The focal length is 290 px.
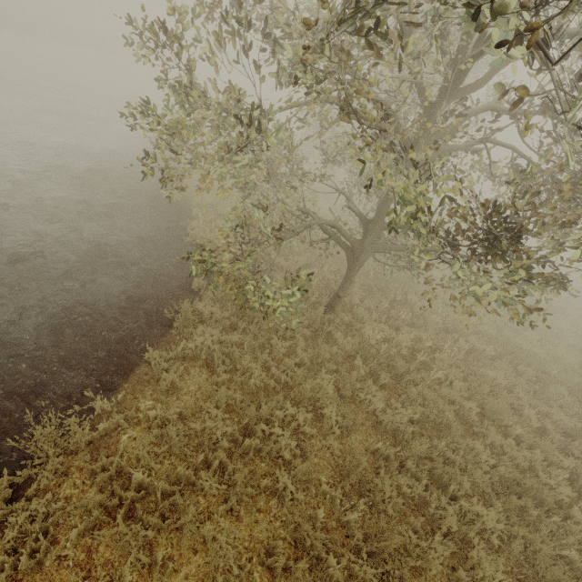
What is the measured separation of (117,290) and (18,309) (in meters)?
1.61

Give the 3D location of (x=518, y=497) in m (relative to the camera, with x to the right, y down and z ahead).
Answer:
(4.20, 3.81, 5.36)

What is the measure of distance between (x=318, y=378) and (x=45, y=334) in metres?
4.86

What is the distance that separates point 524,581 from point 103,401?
7.00 m

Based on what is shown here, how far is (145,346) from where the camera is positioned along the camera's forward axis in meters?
5.45

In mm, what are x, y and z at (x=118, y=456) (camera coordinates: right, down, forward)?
(-2243, 2160, 3787)

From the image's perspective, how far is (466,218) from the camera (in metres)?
4.11

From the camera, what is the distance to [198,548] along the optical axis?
351 centimetres

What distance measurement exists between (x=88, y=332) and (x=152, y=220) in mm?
4784

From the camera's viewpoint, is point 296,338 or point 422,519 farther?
point 296,338

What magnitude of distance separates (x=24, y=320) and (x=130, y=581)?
4389mm

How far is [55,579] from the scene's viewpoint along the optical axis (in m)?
2.97

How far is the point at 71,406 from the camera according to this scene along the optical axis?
426cm

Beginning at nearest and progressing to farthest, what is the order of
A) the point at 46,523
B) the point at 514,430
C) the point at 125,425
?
1. the point at 46,523
2. the point at 125,425
3. the point at 514,430

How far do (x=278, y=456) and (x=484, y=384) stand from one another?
5.89m

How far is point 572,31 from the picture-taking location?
13.1 ft

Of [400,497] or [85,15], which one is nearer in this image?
[400,497]

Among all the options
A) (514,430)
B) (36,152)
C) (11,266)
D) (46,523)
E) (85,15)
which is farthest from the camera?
(85,15)

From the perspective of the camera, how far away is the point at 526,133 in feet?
8.38

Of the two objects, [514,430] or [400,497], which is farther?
[514,430]

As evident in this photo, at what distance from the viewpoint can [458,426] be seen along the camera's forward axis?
5.59m

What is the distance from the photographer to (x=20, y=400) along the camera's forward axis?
13.5 ft

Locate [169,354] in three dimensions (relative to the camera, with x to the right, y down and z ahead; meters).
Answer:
(-2.29, 1.19, 5.49)
